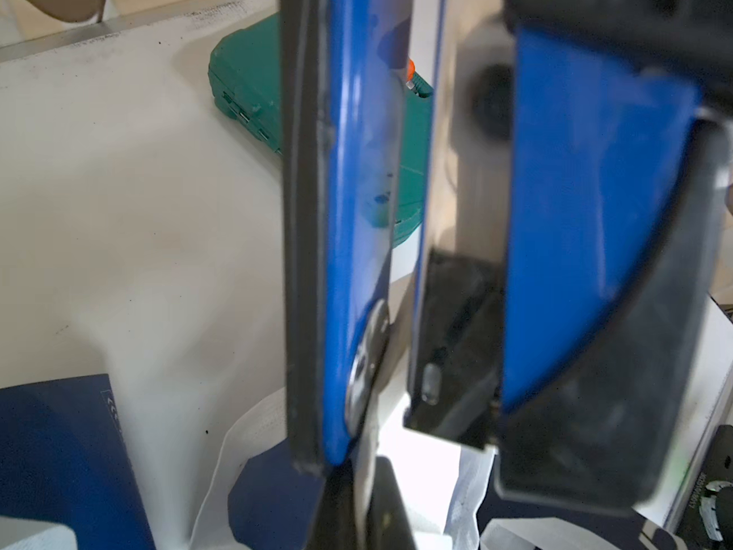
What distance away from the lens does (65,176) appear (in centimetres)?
31.0

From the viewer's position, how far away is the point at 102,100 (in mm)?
341

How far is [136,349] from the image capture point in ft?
0.948

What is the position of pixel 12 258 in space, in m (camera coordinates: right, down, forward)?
(-0.267, -0.012, 0.281)

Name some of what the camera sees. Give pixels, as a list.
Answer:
- stapler (361, 159)
- white receipt (418, 453)

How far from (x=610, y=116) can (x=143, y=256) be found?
33.9cm

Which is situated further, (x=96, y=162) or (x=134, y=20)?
(x=134, y=20)

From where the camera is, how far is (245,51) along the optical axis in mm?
341

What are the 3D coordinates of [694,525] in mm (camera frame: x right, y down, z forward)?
(333, 237, 397)

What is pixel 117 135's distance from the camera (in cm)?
33.5

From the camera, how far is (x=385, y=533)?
6.9 centimetres

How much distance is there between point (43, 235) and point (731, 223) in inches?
31.58

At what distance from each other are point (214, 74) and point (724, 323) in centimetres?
69.2

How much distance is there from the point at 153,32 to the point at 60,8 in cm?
7.8

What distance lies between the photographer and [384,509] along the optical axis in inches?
2.96

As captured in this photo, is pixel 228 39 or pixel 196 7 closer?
pixel 228 39

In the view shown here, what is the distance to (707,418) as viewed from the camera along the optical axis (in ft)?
1.498

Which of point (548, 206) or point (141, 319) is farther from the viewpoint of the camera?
point (141, 319)
